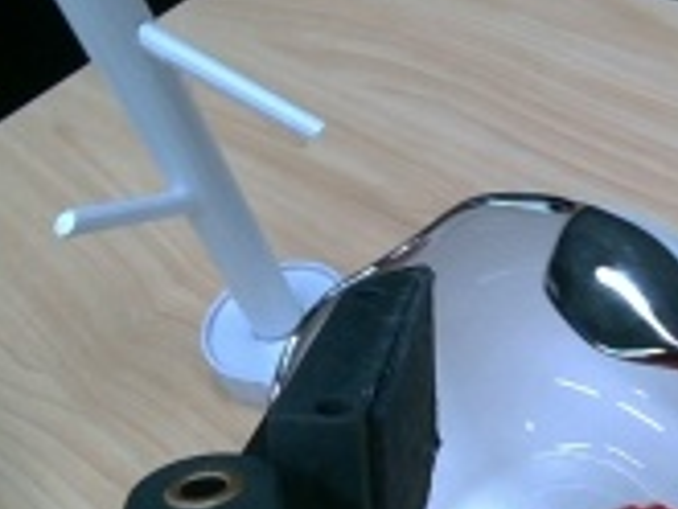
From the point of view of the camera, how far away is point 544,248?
210 mm

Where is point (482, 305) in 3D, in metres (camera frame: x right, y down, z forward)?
(0.038, 0.013, 0.230)

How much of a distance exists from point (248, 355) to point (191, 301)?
6.2 centimetres

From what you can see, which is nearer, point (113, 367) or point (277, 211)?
point (113, 367)

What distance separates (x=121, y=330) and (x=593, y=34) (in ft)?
0.843

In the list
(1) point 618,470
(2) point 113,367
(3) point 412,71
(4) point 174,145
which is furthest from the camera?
(3) point 412,71

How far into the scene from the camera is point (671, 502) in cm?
15.8

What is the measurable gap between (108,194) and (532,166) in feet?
0.673

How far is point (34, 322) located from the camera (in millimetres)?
414

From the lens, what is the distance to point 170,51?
259 mm

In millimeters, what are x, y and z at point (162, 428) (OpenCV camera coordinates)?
(-63, 65, 348)

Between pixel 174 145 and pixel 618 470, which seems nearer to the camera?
pixel 618 470

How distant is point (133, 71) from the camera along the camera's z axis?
0.266 metres

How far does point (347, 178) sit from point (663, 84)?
150 mm

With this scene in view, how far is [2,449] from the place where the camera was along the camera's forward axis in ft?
1.209

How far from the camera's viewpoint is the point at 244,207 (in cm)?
30.9

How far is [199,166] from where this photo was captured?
0.947 feet

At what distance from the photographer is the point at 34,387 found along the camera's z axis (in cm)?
38.6

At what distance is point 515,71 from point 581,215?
0.840 feet

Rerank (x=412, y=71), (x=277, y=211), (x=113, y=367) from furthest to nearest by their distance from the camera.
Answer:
1. (x=412, y=71)
2. (x=277, y=211)
3. (x=113, y=367)

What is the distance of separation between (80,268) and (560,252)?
292mm

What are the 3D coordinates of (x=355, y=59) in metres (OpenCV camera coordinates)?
(0.011, -0.101, 0.478)

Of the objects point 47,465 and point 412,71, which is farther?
point 412,71
